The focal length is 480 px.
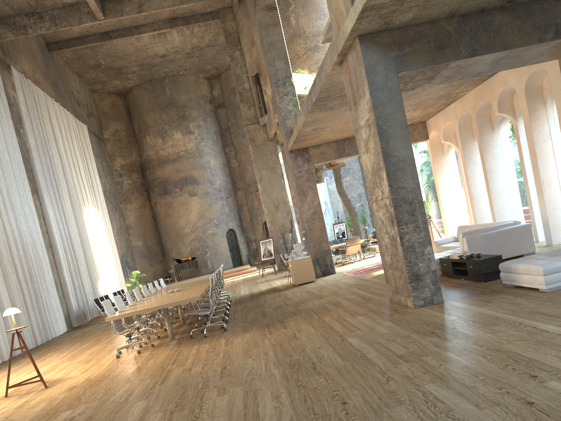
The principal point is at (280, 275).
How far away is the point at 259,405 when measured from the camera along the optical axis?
14.0 ft

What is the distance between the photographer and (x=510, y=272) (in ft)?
22.0

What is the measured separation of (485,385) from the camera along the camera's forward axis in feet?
11.7

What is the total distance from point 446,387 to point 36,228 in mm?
13886

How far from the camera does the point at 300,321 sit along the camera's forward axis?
26.0 ft

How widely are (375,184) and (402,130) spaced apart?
0.91m

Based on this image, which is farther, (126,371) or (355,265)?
(355,265)

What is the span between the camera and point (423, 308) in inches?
264

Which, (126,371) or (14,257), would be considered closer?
(126,371)

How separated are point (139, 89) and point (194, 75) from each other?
3.18 m

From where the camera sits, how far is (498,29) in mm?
6729

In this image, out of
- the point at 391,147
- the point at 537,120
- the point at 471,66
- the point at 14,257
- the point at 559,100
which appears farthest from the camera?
the point at 14,257

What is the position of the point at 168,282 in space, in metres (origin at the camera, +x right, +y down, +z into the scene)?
(-6.73, 0.42, 28.93)

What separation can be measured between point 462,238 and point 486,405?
6748 mm

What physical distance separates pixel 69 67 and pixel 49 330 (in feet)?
49.7

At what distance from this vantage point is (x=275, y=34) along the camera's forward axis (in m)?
14.0

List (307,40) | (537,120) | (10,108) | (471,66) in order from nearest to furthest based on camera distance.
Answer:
(471,66), (537,120), (10,108), (307,40)

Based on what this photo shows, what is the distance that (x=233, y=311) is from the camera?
11.2 meters

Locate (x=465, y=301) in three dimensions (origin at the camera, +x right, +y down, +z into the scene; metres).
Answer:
(2.52, 0.36, 6.57)

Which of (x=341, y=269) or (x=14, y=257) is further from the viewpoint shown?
(x=341, y=269)

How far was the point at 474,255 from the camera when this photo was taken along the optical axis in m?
8.37

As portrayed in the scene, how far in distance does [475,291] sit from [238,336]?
3.71 m

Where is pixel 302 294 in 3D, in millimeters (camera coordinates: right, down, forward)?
(511, 448, 11363)
